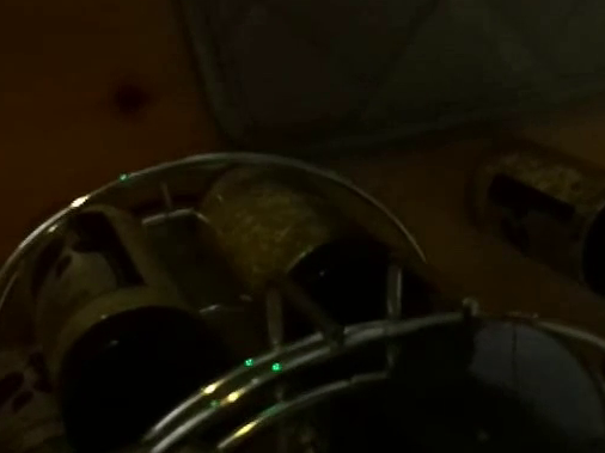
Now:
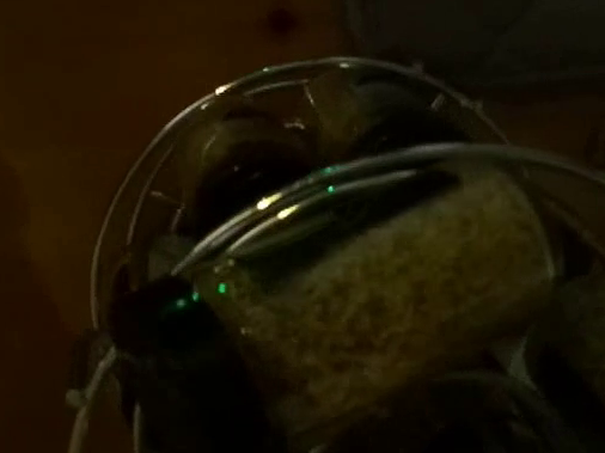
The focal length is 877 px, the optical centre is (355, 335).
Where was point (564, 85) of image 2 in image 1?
[439, 134]
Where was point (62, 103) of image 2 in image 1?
out of view
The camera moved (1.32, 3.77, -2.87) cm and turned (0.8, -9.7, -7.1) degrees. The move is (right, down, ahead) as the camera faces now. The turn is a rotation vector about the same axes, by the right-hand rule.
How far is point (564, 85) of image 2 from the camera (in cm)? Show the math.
In image 1: (439, 134)
Lens distortion: small
Corrected for the turn = (439, 134) rotated by (-0.8, 9.7, 7.1) degrees = (617, 162)
Parallax in y = 162 - 85 = 77 px
Pixels from centre = 162 - 335 = -173 px
Depth = (focal length * move down - pixels from centre * move ahead) / parallax = (877 * 3.77 - (-173) * (-2.87)) / 77 = (3306.29 - 496.51) / 77 = 2809.78 / 77 = 36.5 cm
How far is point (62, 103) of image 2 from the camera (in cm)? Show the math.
In image 1: out of view, so can't triangulate
Depth ~ 32.5 cm
